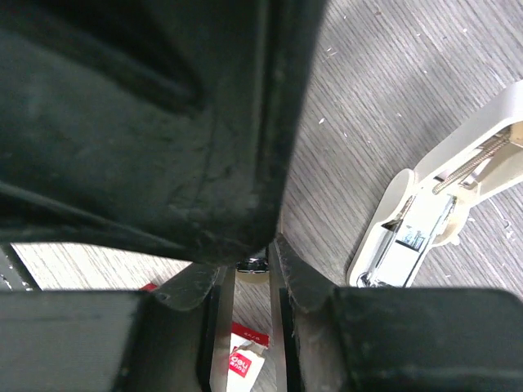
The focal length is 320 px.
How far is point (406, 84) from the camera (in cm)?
15.3
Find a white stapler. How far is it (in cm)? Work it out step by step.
Pixel: (427, 202)
Endpoints: (418, 164), (467, 216)
Size in pixels = √((467 − 418)² + (216 − 164)²) = 71 px
Real size ≈ 2.8 cm
Distance = focal length × real size ÷ size in pixels = 320 × 2.8 ÷ 71 = 12.6 cm
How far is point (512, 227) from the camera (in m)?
0.152
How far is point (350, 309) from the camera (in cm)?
3.3
